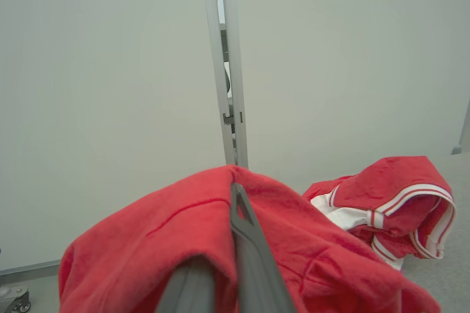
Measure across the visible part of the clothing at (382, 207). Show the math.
Physical size ≈ 11.9 cm
Edges: (367, 167), (402, 262)
Size in the image = sqrt((402 - 367)^2 + (262 - 167)^2) = 101 px
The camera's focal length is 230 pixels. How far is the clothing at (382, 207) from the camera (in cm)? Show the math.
Distance = focal length * physical size / size in the image = 230 * 11.9 / 101 = 27.1 cm
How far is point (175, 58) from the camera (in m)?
0.66
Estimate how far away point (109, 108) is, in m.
0.68
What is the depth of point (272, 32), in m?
0.67
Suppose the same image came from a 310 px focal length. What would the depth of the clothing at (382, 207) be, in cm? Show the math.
Distance = focal length * physical size / size in the image = 310 * 11.9 / 101 = 36.5 cm
